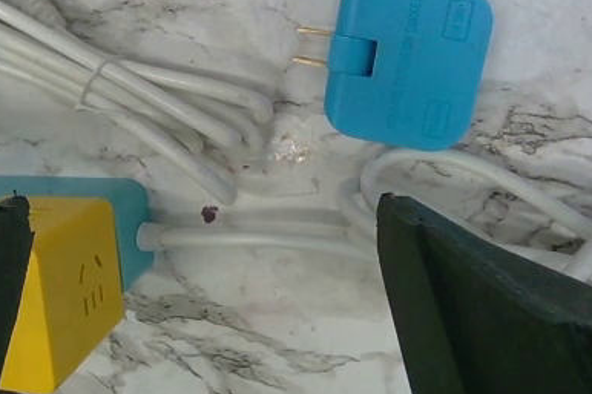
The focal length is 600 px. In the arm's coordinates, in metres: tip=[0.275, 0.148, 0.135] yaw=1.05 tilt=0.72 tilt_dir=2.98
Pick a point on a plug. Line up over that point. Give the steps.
Plug: pixel (411, 37)
Going straight down, the gripper lands at: (301, 121)
Offset right in the image ≈ 0.045 m
Offset up in the image ≈ 0.038 m
Image right, in the arm's axes = (cos(yaw), sin(yaw)) = (cos(1.05), sin(1.05)) = (0.498, 0.867)
Image up, in the arm's axes = (-sin(yaw), cos(yaw)) = (-0.867, 0.498)
Move = offset right · image right + offset up · image up = 0.045 · (0.498, 0.867) + 0.038 · (-0.867, 0.498) = (-0.011, 0.058) m
New position = tip + move = (0.275, 0.148) + (-0.011, 0.058) = (0.264, 0.206) m
Length of the move = √((-0.011)² + 0.058²) = 0.059 m
Lined up before moving (within 0.02 m)? 0.059 ≥ 0.02, so no
